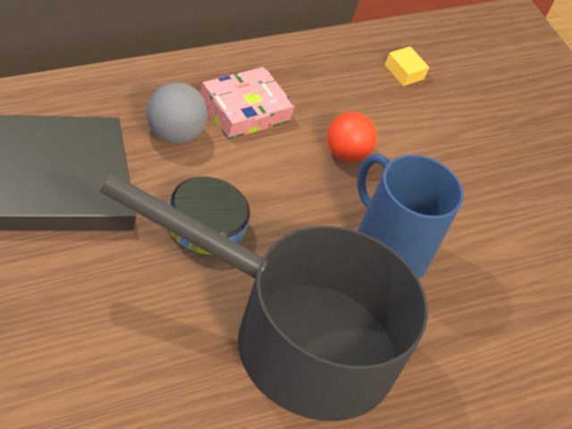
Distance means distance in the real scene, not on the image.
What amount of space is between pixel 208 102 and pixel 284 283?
10.20 inches

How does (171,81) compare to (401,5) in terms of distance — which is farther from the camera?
(401,5)

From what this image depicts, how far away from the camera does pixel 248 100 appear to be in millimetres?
1542

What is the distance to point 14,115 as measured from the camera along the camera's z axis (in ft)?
4.735

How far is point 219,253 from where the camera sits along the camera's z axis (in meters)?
1.299

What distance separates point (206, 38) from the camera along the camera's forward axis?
214.2cm

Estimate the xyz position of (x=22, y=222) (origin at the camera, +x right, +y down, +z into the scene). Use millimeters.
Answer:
(-264, 8, 1366)

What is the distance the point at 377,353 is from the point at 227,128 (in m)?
0.319

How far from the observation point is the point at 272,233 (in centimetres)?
145.8

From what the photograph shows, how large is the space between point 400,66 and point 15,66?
63.3 centimetres

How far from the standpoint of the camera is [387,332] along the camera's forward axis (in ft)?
4.595

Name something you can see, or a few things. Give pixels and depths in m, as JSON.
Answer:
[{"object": "box", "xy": [246, 102], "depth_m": 1.540}, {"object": "block", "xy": [407, 66], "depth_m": 1.660}]

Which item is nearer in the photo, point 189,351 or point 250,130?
point 189,351

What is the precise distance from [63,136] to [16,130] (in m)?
0.048

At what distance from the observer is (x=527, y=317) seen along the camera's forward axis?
147.0 centimetres

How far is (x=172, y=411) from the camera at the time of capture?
128.3 centimetres

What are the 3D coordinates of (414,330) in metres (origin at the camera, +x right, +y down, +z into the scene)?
(0.126, 0.113, 1.335)

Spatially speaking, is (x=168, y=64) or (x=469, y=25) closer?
(x=168, y=64)
